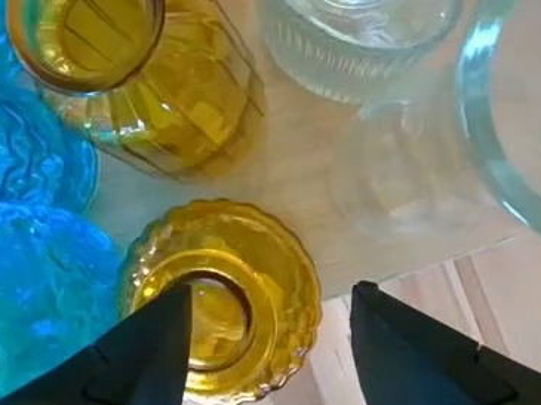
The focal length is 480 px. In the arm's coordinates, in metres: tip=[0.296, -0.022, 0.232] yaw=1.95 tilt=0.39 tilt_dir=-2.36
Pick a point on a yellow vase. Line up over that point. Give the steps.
Yellow vase: at (218, 247)
Going straight down, the gripper lands at: (280, 300)
Offset right in the picture ≈ -0.015 m
Offset up in the picture ≈ 0.014 m
Picture right, in the arm's axes = (cos(yaw), sin(yaw)) = (cos(1.95), sin(1.95)) = (-0.370, 0.929)
Picture up, in the arm's axes = (-sin(yaw), cos(yaw)) = (-0.929, -0.370)
Move = offset right × picture right + offset up × picture up = -0.015 × (-0.370, 0.929) + 0.014 × (-0.929, -0.370) = (-0.007, -0.019) m
Goal = tip + move = (0.296, -0.022) + (-0.007, -0.019) = (0.289, -0.041) m
Length of the move = √((-0.007)² + (-0.019)²) = 0.02025 m
Lined up already (within 0.02 m)? 0.02025 ≥ 0.02, so no
